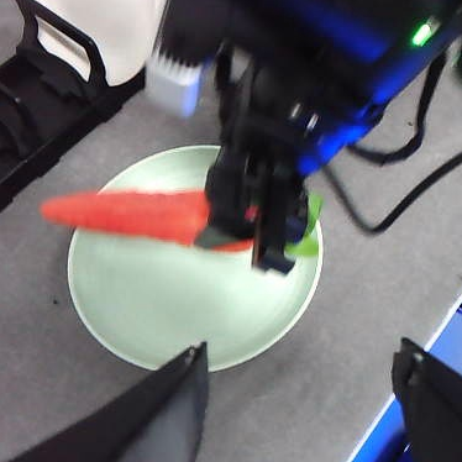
which way to nudge the arm for the plate at pixel [150, 297], left or right
Answer:
left
How far must the end effector move forward until its tips are level with the plate at pixel [150, 297] in m? Leave out the unit.
Answer:
0.290
